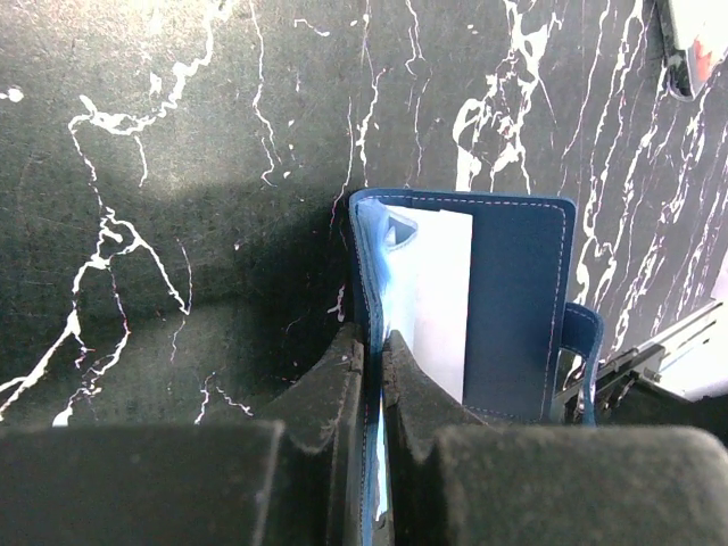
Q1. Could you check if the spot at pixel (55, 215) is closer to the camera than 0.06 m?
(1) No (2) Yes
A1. 1

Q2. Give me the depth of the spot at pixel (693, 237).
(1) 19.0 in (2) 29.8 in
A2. 1

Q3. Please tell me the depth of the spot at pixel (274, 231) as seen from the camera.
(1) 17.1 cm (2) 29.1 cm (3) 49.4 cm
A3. 1

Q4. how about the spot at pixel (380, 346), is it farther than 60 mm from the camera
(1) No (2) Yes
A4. 2

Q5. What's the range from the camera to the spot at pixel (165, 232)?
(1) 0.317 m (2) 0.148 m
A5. 2

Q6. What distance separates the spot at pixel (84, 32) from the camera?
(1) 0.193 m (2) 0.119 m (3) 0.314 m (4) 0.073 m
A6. 2

